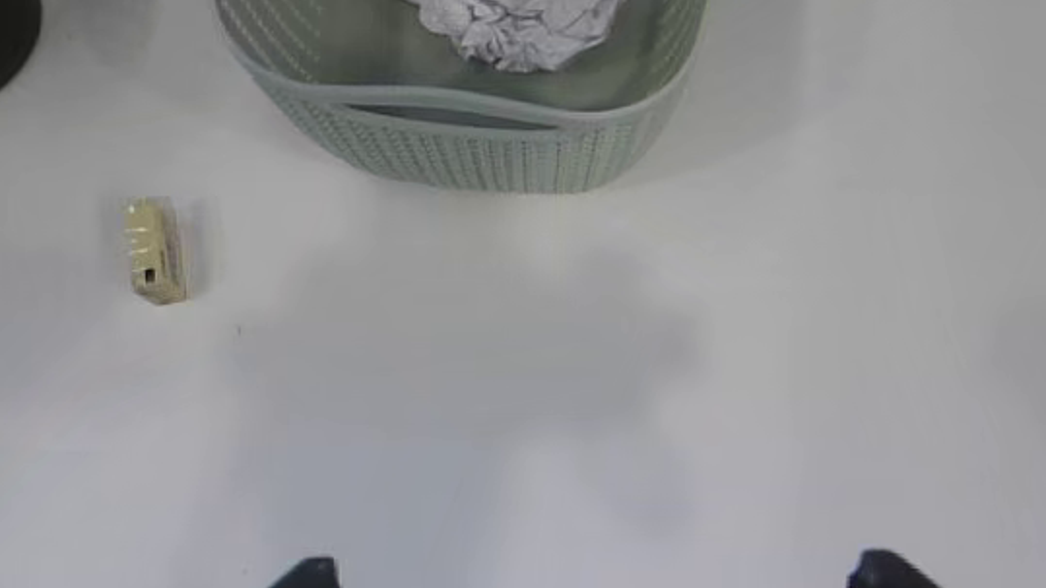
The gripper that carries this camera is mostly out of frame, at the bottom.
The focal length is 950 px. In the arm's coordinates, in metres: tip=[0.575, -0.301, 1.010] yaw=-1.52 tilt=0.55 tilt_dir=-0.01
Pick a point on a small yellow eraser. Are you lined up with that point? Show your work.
Small yellow eraser: at (152, 239)
Spot straight below the gripper: (558, 526)
Error right in the picture ≈ -0.142 m
Error up in the picture ≈ 0.102 m
Picture right, in the arm's axes = (cos(yaw), sin(yaw)) = (cos(-1.52), sin(-1.52)) = (0.051, -0.999)
Picture up, in the arm's axes = (-sin(yaw), cos(yaw)) = (0.999, 0.051)
Move = error right × picture right + error up × picture up = -0.142 × (0.051, -0.999) + 0.102 × (0.999, 0.051) = (0.095, 0.147) m
Target = tip + move = (0.575, -0.301) + (0.095, 0.147) = (0.670, -0.154) m
Distance to move = √(0.095² + 0.147²) = 0.175 m
Lined up (within 0.02 m)? 0.175 ≥ 0.02, so no
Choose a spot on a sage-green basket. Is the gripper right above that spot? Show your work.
Sage-green basket: at (367, 119)
Spot straight below the gripper: (558, 526)
Error right in the picture ≈ -0.058 m
Error up in the picture ≈ 0.124 m
Picture right, in the arm's axes = (cos(yaw), sin(yaw)) = (cos(-1.52), sin(-1.52)) = (0.051, -0.999)
Picture up, in the arm's axes = (-sin(yaw), cos(yaw)) = (0.999, 0.051)
Move = error right × picture right + error up × picture up = -0.058 × (0.051, -0.999) + 0.124 × (0.999, 0.051) = (0.121, 0.064) m
Target = tip + move = (0.575, -0.301) + (0.121, 0.064) = (0.696, -0.237) m
Distance to move = √(0.121² + 0.064²) = 0.137 m
Lined up (within 0.02 m)? 0.137 ≥ 0.02, so no
